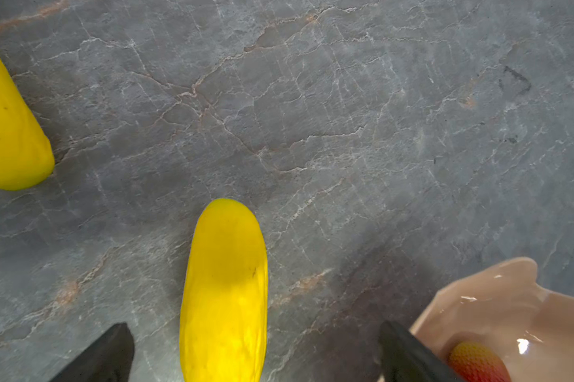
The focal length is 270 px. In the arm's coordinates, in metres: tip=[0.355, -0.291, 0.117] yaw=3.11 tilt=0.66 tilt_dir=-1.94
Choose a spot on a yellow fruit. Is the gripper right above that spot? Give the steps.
Yellow fruit: at (222, 311)
Going straight down, the gripper lands at: (222, 304)
Offset right in the picture ≈ 0.000 m
Offset up in the picture ≈ -0.004 m
Picture right, in the arm's axes = (cos(yaw), sin(yaw)) = (cos(3.11), sin(3.11)) = (-1.000, 0.032)
Picture up, in the arm's axes = (-sin(yaw), cos(yaw)) = (-0.032, -1.000)
Move = offset right · picture right + offset up · picture up = 0.000 · (-1.000, 0.032) + (-0.004) · (-0.032, -1.000) = (0.000, 0.004) m
New position = tip + move = (0.355, -0.291) + (0.000, 0.004) = (0.355, -0.287) m
Distance to move = √(0.000² + 0.004²) = 0.004 m
Lined up (within 0.02 m)? 0.004 < 0.02, so yes
